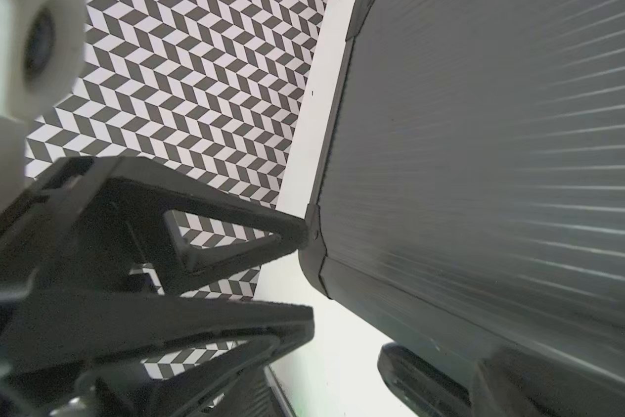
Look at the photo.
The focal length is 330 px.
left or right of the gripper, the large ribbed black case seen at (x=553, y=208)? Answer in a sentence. To bring the tool in line with the large ribbed black case seen at (x=553, y=208), nudge it right.
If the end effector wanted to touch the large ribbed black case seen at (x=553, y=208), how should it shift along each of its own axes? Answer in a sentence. In the end effector's frame, the offset from the fingertips to the large ribbed black case seen at (x=553, y=208) is 2.6 inches to the right, 1.5 inches up and 1.0 inches forward.
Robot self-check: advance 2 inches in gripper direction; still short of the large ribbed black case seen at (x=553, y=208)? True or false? False.
